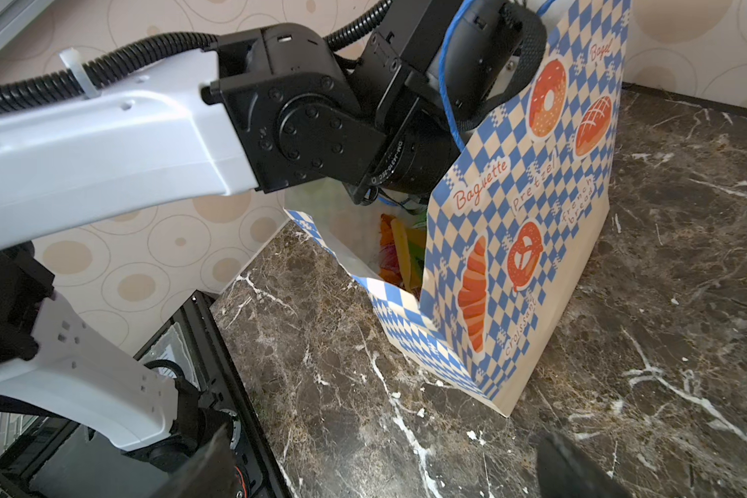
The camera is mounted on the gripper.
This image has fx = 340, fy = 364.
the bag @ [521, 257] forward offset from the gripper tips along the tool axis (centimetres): 16.9
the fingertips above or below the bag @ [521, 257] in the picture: below
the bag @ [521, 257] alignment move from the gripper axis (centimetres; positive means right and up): (10.5, -2.6)
